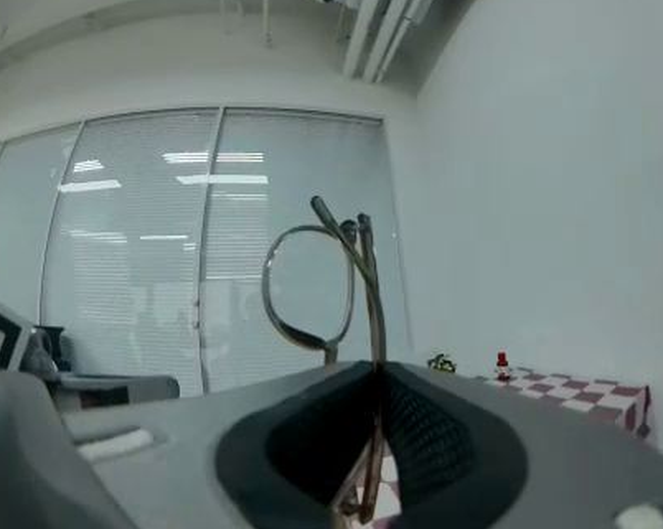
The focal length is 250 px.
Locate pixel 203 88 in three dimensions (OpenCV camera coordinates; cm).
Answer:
(-88.8, -112.0, 136.4)

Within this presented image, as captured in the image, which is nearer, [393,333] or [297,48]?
[393,333]

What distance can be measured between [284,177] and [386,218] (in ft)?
2.077

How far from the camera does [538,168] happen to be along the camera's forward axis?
0.669 meters

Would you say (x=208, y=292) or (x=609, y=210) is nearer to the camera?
(x=609, y=210)

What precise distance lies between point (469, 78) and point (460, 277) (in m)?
1.081

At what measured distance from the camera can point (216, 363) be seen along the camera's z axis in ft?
3.882

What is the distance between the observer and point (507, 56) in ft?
2.267

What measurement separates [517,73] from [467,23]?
580 mm

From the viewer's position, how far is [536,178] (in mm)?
685

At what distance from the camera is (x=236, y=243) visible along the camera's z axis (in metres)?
1.284

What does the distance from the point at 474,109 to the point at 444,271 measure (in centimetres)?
90.1

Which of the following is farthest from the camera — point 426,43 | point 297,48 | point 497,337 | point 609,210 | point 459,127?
point 297,48

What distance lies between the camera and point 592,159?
0.458 m

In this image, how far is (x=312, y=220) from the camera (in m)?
1.349

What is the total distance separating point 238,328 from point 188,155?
1.003 metres

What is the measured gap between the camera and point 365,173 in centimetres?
142.9

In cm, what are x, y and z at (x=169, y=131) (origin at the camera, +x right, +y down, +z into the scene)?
(-102.7, -78.0, 131.4)

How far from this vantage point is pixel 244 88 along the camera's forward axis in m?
1.399

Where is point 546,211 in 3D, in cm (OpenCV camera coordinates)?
(75.0, -17.6, 66.0)

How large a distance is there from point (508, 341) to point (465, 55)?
1488 mm

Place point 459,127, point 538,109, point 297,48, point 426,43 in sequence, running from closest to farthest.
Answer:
point 538,109
point 459,127
point 426,43
point 297,48

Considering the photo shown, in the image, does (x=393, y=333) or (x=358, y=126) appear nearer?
(x=393, y=333)
